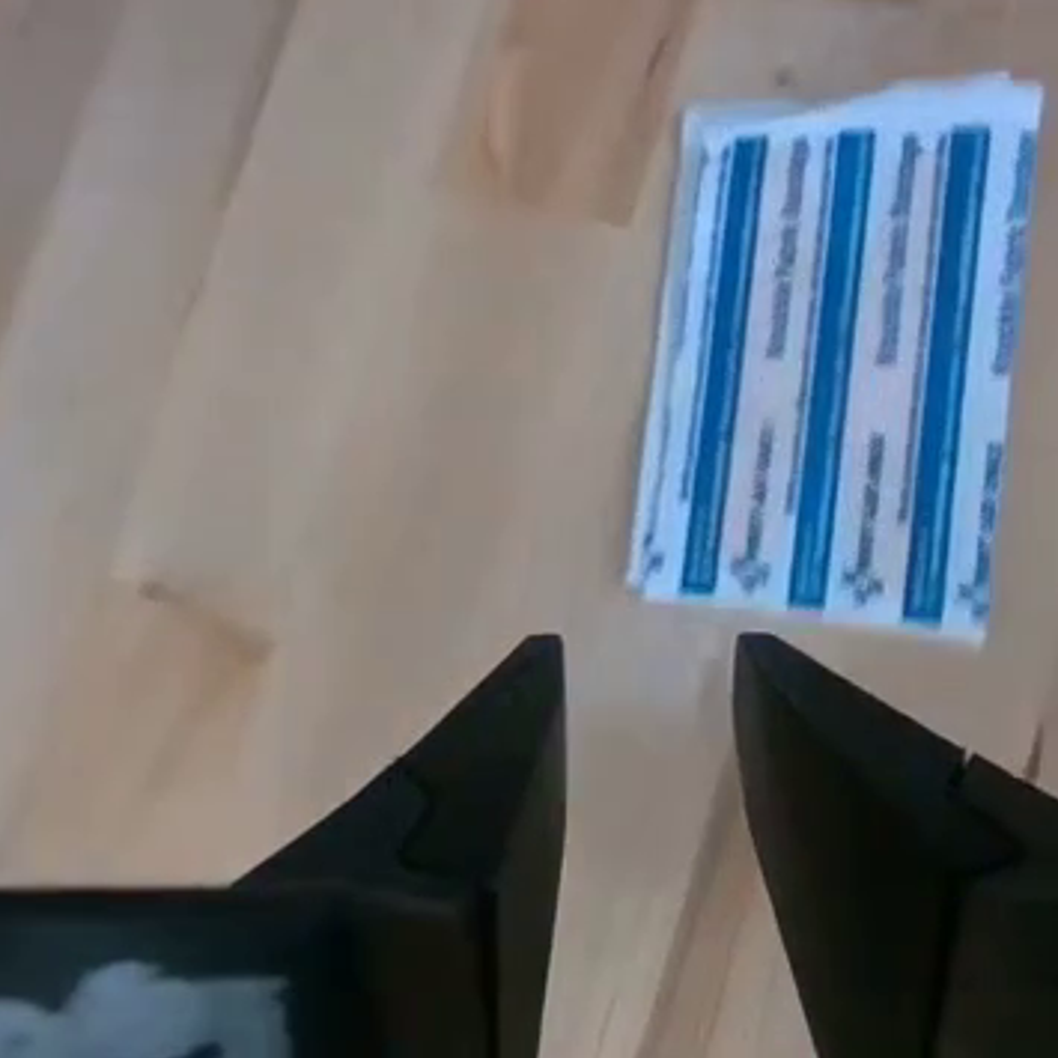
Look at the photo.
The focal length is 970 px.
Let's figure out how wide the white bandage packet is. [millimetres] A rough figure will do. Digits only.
58

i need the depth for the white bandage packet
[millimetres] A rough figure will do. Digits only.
162

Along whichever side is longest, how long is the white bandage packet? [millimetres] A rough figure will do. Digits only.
90

